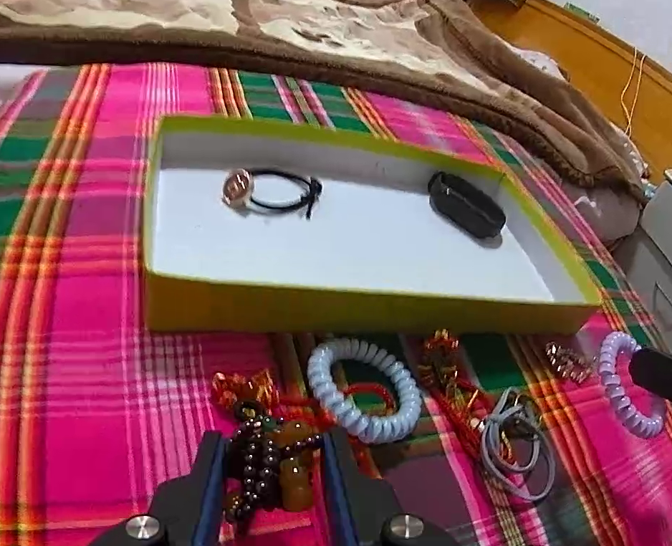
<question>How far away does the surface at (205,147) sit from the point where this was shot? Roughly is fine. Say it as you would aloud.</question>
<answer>twenty-seven centimetres</answer>
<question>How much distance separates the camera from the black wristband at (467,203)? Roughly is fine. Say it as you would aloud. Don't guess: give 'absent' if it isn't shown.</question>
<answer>thirty-one centimetres</answer>
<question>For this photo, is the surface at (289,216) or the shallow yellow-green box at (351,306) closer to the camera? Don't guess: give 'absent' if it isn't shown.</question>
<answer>the shallow yellow-green box at (351,306)</answer>
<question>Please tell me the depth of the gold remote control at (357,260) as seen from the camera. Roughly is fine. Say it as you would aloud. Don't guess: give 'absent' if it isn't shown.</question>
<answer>absent</answer>
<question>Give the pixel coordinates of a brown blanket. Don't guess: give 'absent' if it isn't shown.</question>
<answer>(208,8)</answer>
